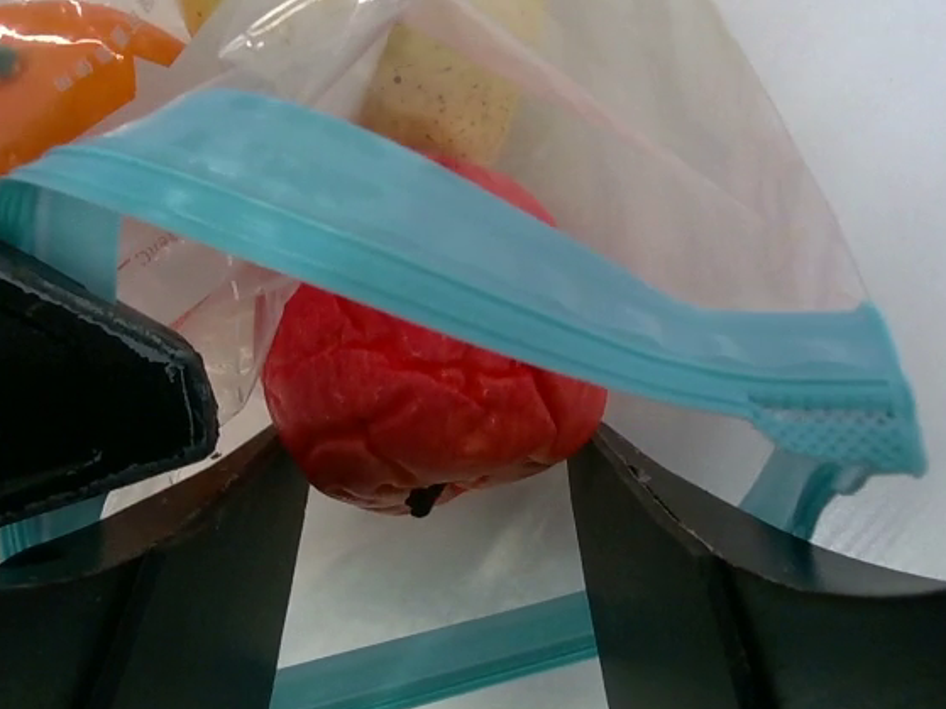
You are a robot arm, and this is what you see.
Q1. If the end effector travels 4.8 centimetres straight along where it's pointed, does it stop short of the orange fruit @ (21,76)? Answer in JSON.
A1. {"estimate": false}

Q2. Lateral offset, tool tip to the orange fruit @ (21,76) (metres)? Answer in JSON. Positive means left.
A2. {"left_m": 0.07}

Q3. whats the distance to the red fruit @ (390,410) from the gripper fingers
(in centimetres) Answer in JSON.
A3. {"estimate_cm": 5}

